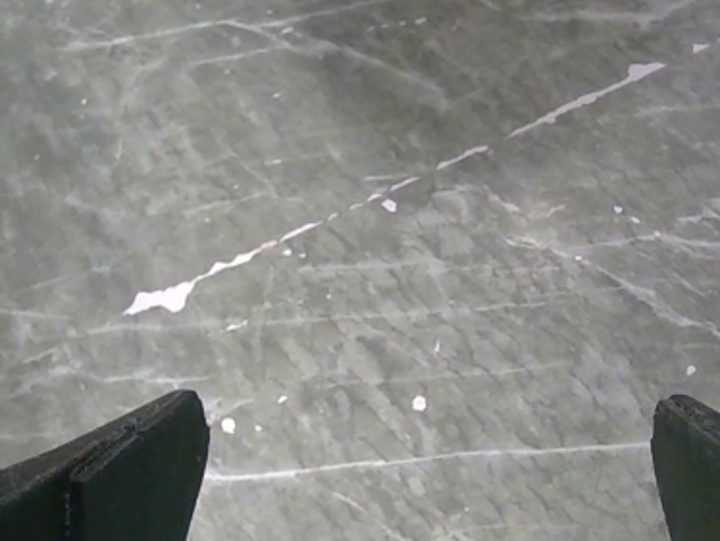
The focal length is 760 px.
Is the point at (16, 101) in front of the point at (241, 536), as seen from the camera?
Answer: No
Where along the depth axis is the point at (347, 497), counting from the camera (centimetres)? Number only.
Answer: 35.2
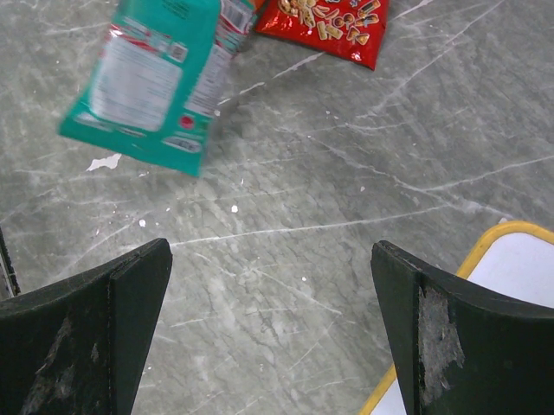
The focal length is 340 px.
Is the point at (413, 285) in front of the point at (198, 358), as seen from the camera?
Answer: Yes
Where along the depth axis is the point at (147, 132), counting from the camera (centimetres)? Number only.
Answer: 29.3
